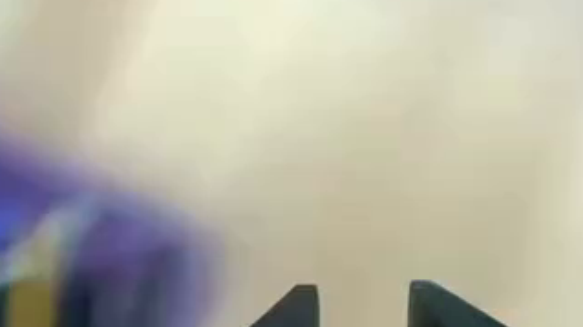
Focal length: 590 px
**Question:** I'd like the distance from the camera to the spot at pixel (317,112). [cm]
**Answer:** Around 25.8cm.

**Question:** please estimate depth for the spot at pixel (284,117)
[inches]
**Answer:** Around 10.2in.

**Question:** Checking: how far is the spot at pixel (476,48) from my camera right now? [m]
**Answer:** Around 0.260m.

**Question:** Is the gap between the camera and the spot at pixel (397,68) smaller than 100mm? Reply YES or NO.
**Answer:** NO.

